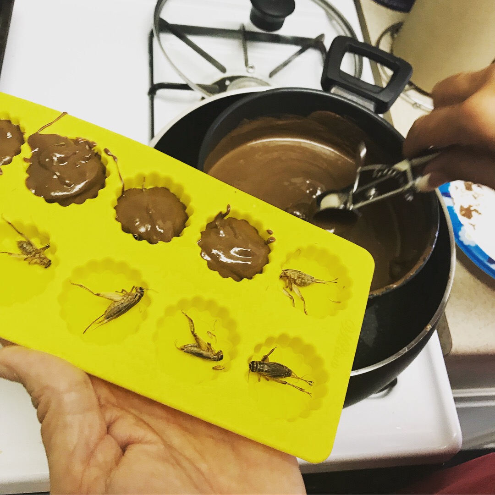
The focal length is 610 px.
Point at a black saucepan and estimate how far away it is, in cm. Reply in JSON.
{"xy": [389, 308], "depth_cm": 47.2}
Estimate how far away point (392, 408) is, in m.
0.460
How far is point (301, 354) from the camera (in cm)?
41.1
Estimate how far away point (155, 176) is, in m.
0.429
